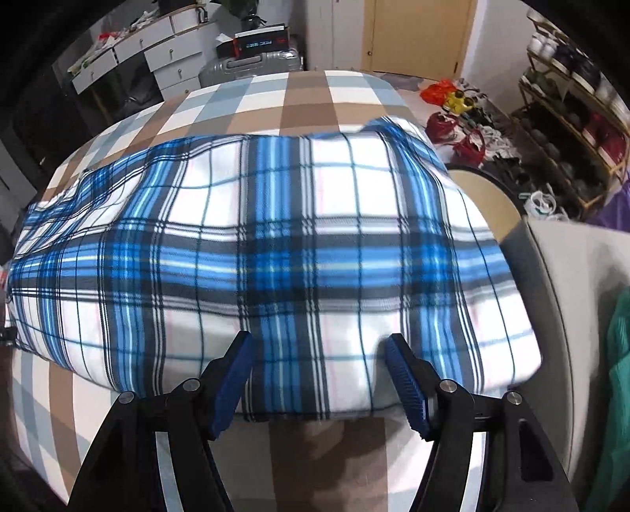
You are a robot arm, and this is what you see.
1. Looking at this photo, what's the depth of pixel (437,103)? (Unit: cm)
102.2 cm
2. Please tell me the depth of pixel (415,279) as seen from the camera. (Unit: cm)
12.3 cm
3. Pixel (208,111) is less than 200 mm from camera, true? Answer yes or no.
no
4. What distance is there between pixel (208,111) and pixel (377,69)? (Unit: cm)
164.2 cm
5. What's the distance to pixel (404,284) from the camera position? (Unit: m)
0.123 m
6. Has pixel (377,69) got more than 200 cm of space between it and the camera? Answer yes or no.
no
